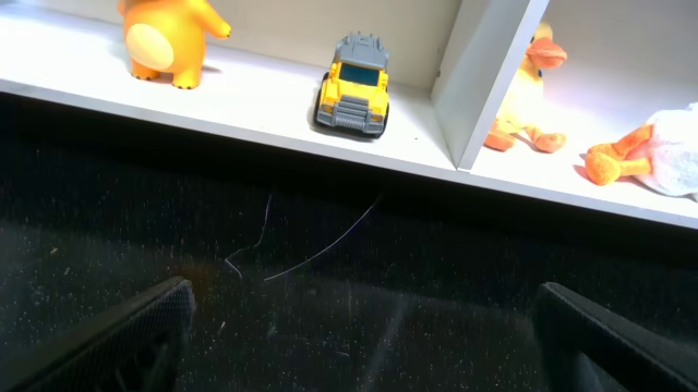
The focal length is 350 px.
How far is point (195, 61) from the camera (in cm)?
31.3
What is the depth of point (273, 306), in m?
0.272
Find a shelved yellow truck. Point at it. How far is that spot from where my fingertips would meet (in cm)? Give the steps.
Where the fingertips would meet: at (342, 327), depth ≈ 9.6 cm
Shelved yellow truck: at (352, 105), depth ≈ 27.9 cm
Ahead = object depth - fingertip depth = 27.9 - 9.6 = 18.3 cm
Right of the fingertips ≈ 0.9 cm
Down from the fingertips ≈ -10.8 cm
Distance = √(ahead² + right² + down²) = √(18.3² + 0.9² + (-10.8)²) = 21.3 cm
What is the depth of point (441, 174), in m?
0.303
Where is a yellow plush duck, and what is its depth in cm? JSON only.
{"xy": [521, 108], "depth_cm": 34.5}
